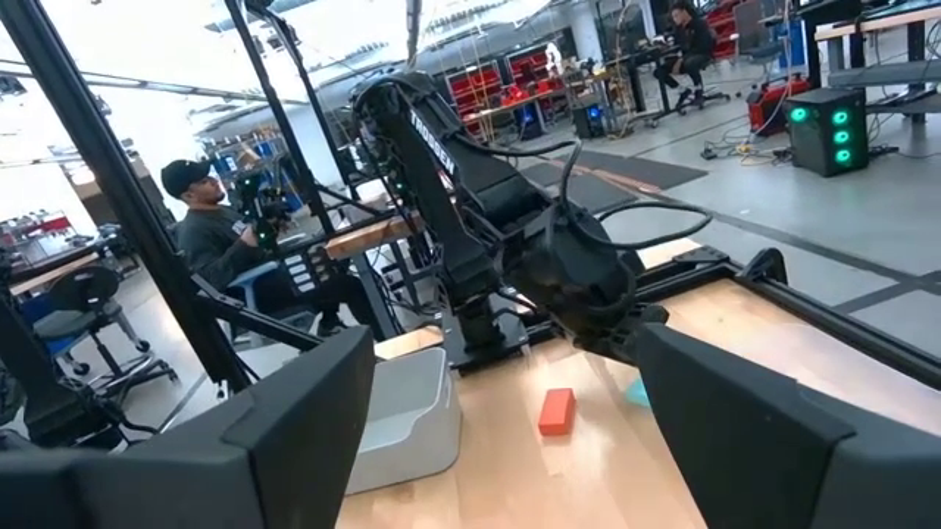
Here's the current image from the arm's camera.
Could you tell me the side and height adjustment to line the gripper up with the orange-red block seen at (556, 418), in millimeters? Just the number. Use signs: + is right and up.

[+83, -284]

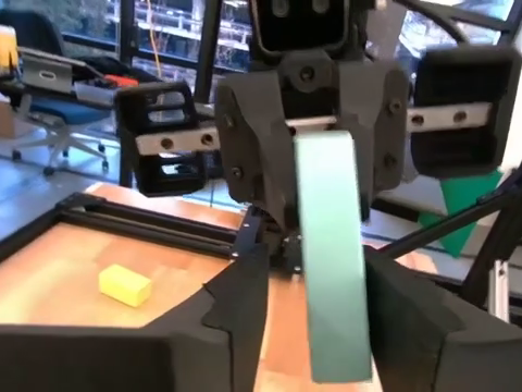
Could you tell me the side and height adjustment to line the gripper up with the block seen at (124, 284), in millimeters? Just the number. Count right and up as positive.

[-220, -210]

